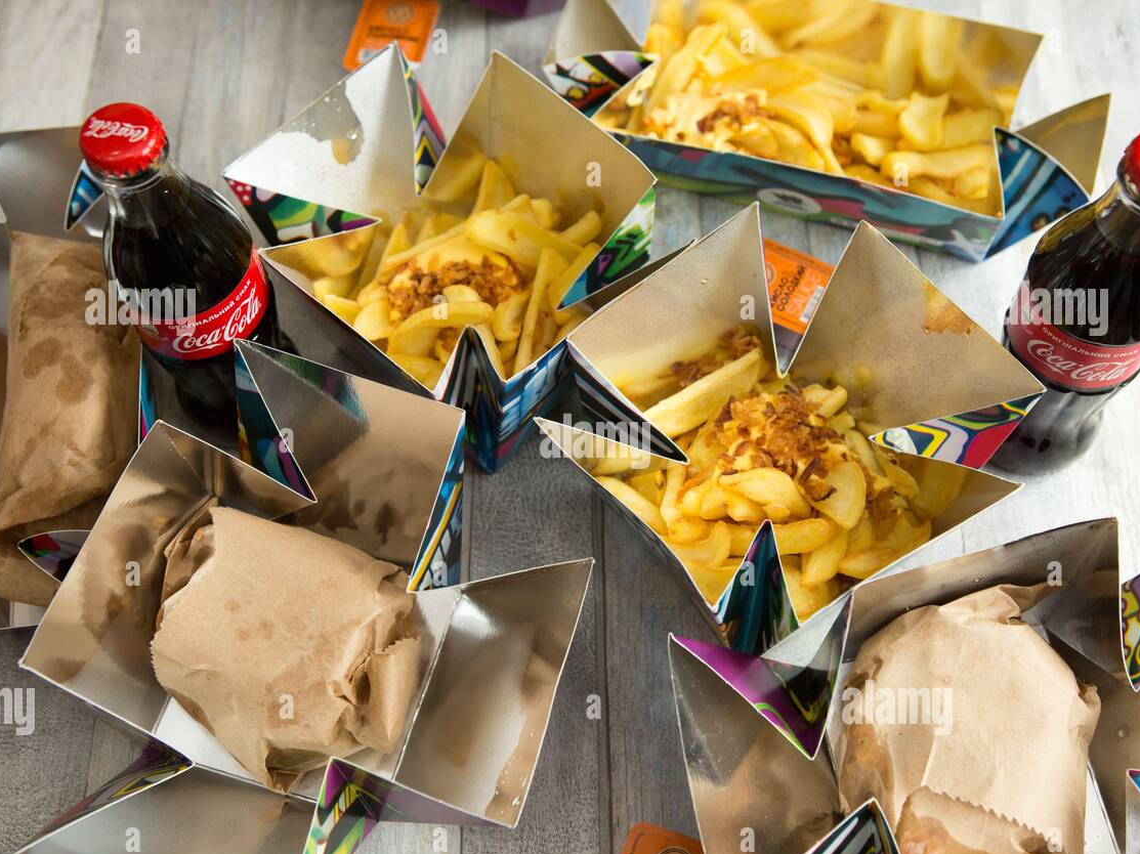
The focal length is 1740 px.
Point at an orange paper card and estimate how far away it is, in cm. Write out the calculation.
Position in the image: (794, 284)
Endpoints: (786, 245), (802, 332)
Apparent size = √((802 - 786)² + (332 - 245)²) = 88 px
Real size ≈ 3.5 cm
Depth = focal length · real size / apparent size = 1740 · 3.5 / 88 = 69.2 cm
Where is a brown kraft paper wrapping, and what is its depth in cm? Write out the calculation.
Position in the image: (54, 412)
Endpoints: (28, 603), (79, 244)
Apparent size = √((79 - 28)² + (603 - 244)²) = 363 px
Real size ≈ 12.7 cm
Depth = focal length · real size / apparent size = 1740 · 12.7 / 363 = 60.9 cm
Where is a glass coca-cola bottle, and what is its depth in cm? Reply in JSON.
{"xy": [1101, 297], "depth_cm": 59.8}
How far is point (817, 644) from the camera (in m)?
0.582
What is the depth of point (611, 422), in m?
0.624
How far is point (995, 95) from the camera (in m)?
0.718
